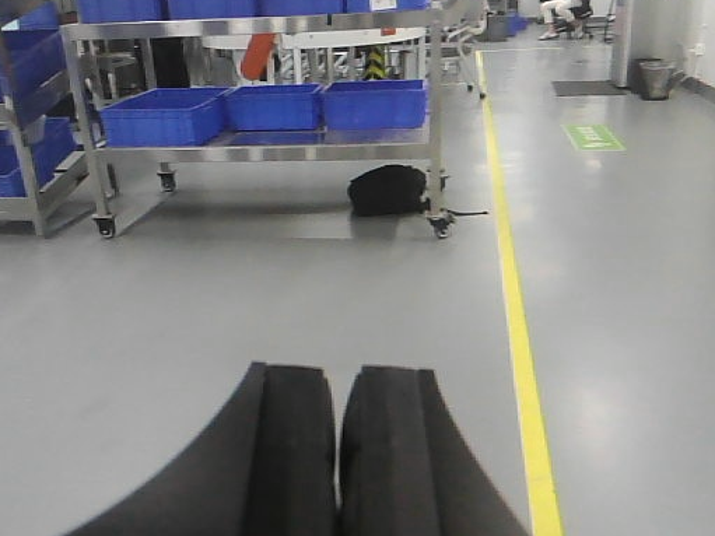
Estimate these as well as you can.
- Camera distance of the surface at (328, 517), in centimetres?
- around 8.1 cm
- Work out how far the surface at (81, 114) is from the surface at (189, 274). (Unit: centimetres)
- around 84.4 cm
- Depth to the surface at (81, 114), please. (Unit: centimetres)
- around 273.2 cm
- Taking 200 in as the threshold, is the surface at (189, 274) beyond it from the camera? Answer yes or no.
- no
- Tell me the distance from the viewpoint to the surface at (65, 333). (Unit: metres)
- around 2.107 m
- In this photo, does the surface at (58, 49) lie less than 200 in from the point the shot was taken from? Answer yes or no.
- yes
